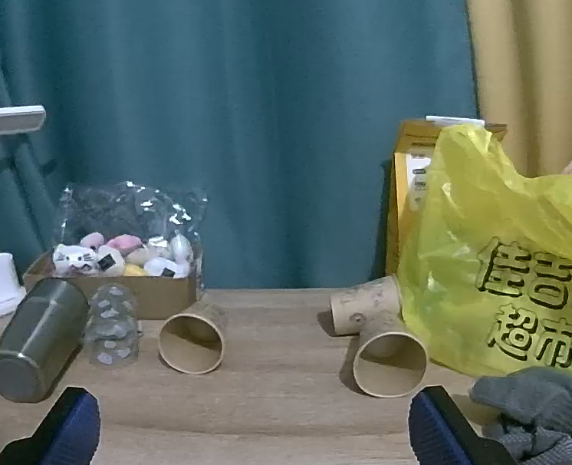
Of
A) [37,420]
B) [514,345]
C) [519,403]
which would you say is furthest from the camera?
[514,345]

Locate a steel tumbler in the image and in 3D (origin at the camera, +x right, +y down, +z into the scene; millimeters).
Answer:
(35,341), at (-260, 111, 433)

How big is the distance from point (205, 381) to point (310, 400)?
117 millimetres

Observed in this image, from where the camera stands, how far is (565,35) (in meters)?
0.57

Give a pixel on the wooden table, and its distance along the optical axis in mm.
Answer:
(261, 421), 417 mm

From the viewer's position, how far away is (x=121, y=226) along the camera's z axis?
657mm

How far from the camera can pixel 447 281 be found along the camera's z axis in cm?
50.6

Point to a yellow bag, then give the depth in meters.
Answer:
[530, 283], 0.451 meters

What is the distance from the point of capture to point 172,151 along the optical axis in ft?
2.26

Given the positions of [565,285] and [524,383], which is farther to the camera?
[565,285]

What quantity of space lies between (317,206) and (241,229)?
131 millimetres

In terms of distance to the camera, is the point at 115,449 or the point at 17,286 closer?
the point at 115,449

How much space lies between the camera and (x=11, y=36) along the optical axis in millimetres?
602

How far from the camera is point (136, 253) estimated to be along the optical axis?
648 millimetres

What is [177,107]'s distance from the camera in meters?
0.67

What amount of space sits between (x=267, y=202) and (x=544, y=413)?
501mm

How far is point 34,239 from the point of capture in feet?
2.29

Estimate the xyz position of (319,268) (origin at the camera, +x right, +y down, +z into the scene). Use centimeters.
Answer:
(5.2, 5.5, 72.7)

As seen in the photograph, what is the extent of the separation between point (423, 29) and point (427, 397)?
0.63m

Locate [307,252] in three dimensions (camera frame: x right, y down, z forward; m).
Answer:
(0.033, 0.031, 0.723)
